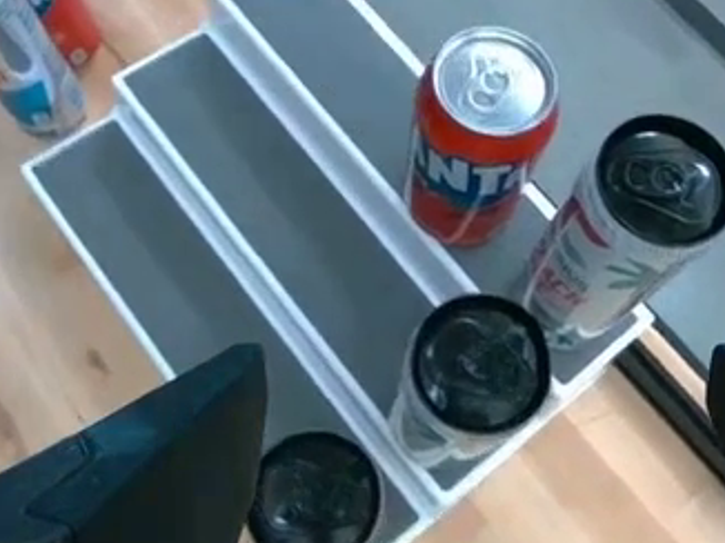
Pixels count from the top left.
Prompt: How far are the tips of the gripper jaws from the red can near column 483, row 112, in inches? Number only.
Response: 8

